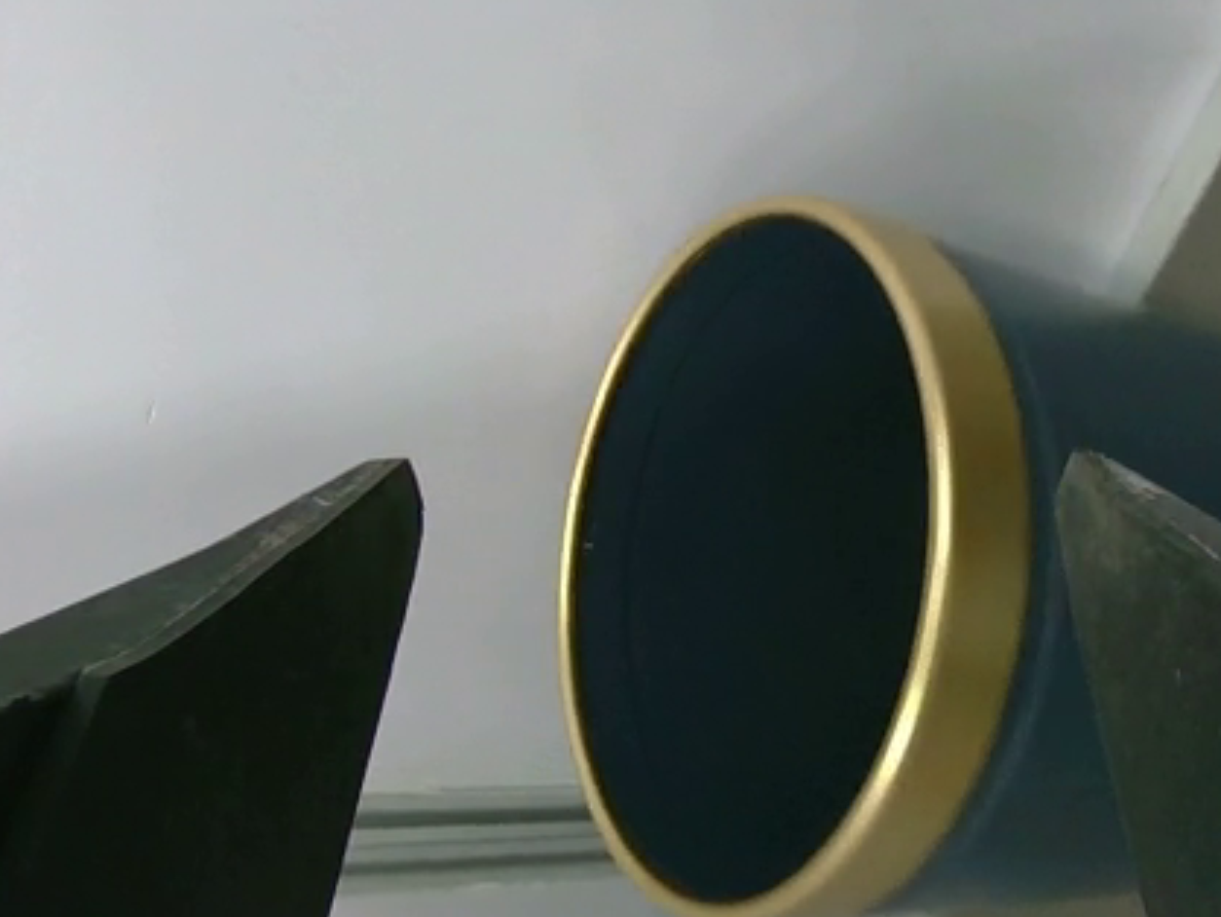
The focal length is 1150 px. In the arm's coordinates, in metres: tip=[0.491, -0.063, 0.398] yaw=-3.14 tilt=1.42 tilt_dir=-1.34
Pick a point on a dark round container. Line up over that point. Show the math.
Dark round container: at (831, 708)
Going straight down, the gripper lands: right of the image
Offset right in the image ≈ -0.232 m
Offset up in the image ≈ 0.007 m
Image right, in the arm's axes = (cos(yaw), sin(yaw)) = (cos(-3.14), sin(-3.14)) = (-1.000, -0.002)
Image up, in the arm's axes = (-sin(yaw), cos(yaw)) = (0.002, -1.000)
Move = offset right × image right + offset up × image up = -0.232 × (-1.000, -0.002) + 0.007 × (0.002, -1.000) = (0.232, -0.007) m
Goal = tip + move = (0.491, -0.063) + (0.232, -0.007) = (0.723, -0.070) m
Distance to move = √(0.232² + (-0.007)²) = 0.232 m
Already lined up (within 0.02 m)? 0.232 ≥ 0.02, so no
